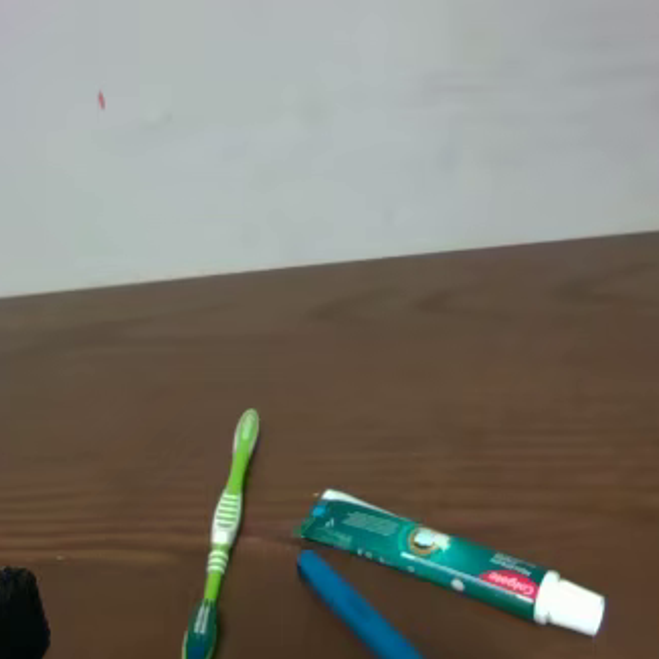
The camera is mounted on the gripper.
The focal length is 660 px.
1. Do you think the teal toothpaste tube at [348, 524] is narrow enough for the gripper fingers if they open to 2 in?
Yes.
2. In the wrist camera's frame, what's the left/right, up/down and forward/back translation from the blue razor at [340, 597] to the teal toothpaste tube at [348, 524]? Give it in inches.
0.2 in to the right; 0.9 in up; 1.5 in forward.
